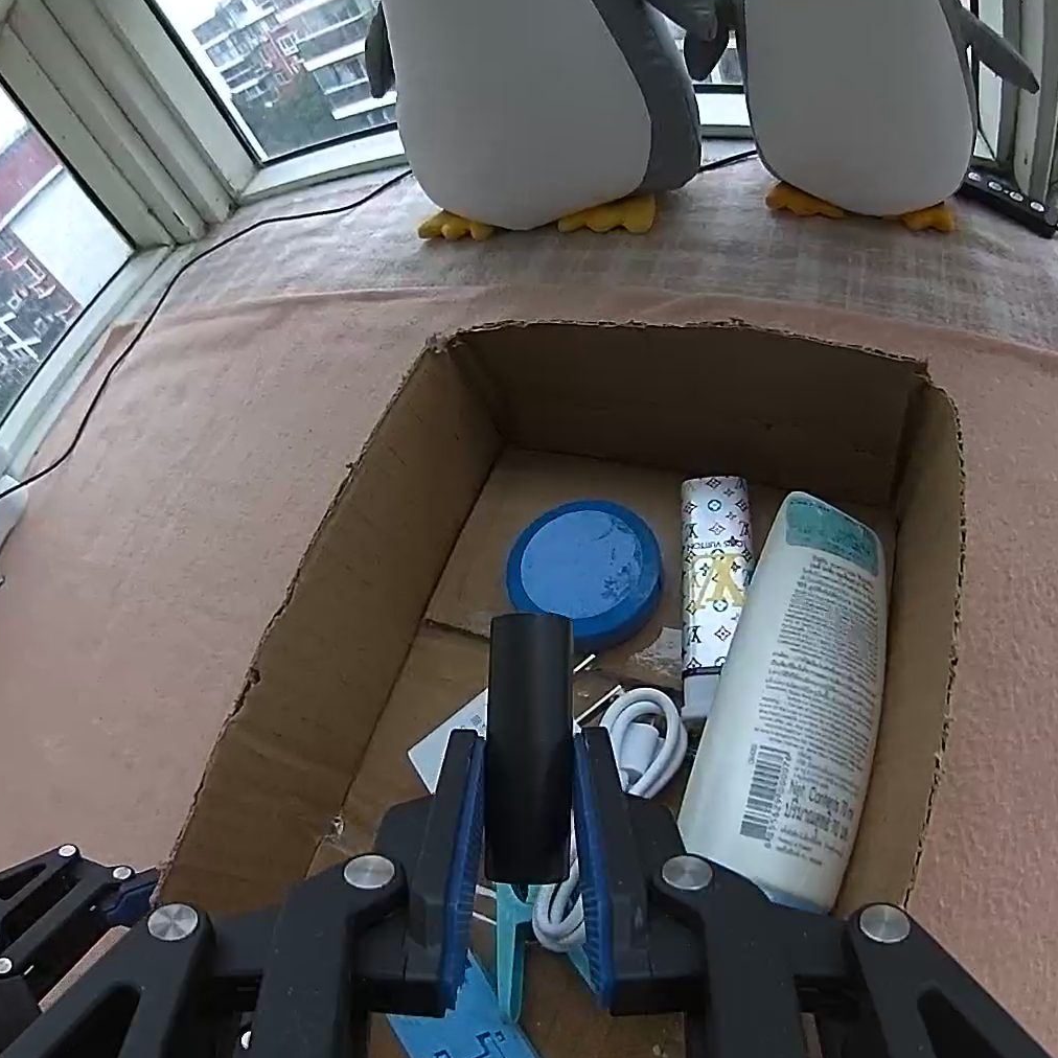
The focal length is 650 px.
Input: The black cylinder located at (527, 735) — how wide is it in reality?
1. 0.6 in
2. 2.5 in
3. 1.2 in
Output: 1
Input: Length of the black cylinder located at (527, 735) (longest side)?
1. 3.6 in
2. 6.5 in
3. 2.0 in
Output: 3
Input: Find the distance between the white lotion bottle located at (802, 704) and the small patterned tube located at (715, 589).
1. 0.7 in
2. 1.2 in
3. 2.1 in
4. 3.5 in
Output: 3
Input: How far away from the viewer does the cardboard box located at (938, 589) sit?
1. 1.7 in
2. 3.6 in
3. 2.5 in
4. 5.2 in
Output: 4
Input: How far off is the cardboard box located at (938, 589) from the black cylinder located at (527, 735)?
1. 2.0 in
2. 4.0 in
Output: 2
